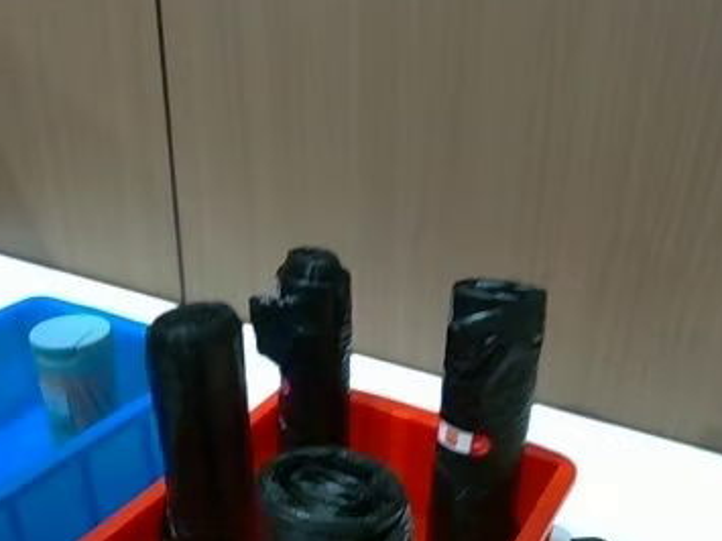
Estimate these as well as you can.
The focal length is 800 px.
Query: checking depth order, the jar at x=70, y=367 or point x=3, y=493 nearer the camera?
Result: That's point x=3, y=493.
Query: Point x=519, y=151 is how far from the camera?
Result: Depth: 54.4 cm.
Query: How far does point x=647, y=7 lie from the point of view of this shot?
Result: Approximately 47.7 cm.
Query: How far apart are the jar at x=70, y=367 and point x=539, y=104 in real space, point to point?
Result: I get 34.0 cm.
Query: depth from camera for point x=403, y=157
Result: The camera is 58.8 cm from point x=403, y=157.
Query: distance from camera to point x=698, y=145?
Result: Point x=698, y=145 sits about 48.7 cm away.
